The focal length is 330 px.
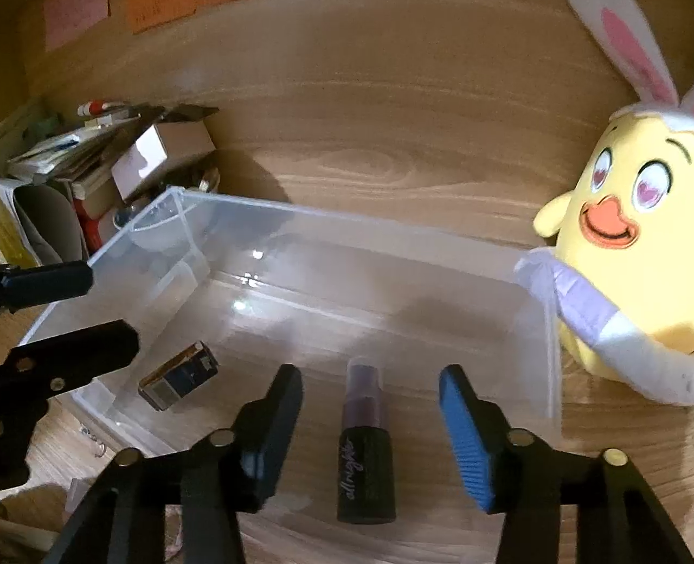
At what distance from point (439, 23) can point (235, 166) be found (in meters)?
0.220

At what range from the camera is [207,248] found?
24.9 cm

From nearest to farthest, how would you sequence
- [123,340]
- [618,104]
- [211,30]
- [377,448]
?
1. [123,340]
2. [377,448]
3. [618,104]
4. [211,30]

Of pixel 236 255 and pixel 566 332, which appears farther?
pixel 236 255

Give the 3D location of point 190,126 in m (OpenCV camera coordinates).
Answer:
(-0.142, -0.139, 0.254)

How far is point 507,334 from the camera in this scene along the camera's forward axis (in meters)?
0.194

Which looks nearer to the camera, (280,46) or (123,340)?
(123,340)

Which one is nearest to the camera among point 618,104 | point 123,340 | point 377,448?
point 123,340

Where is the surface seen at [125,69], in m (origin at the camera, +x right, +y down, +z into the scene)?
(-0.234, -0.221, 0.239)

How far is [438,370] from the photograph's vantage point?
0.195 m

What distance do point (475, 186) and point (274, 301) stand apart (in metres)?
0.185

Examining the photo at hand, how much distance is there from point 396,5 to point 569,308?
225 mm

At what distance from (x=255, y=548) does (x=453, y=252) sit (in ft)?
0.617

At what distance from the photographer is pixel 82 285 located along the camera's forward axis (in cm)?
13.4

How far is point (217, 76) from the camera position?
0.783 ft

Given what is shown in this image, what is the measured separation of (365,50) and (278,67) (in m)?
0.072

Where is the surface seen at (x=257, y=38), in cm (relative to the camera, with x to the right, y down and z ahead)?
(-7.5, -19.6, 21.0)

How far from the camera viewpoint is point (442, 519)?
0.131 meters

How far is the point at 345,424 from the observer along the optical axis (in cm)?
14.8

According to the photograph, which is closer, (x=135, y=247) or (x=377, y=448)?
(x=377, y=448)

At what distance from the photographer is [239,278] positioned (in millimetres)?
256

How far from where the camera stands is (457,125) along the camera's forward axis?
22.6 centimetres

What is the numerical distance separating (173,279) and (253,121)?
0.150 meters
